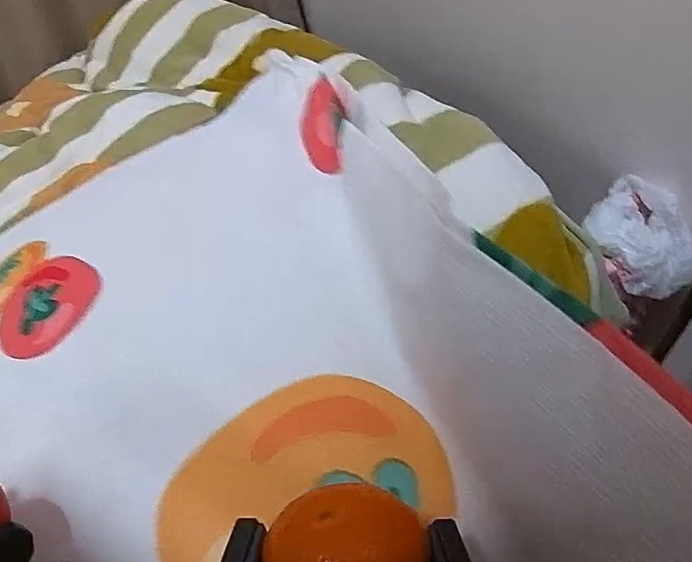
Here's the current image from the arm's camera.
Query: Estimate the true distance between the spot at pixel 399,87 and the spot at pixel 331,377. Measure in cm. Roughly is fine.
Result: 48 cm
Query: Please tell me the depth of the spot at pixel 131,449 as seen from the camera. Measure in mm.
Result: 161 mm
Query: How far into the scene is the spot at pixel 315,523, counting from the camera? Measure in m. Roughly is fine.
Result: 0.10 m
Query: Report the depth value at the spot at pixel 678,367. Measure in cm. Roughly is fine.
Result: 65 cm
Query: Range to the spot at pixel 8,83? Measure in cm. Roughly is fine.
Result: 103 cm
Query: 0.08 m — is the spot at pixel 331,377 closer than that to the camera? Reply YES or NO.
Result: NO
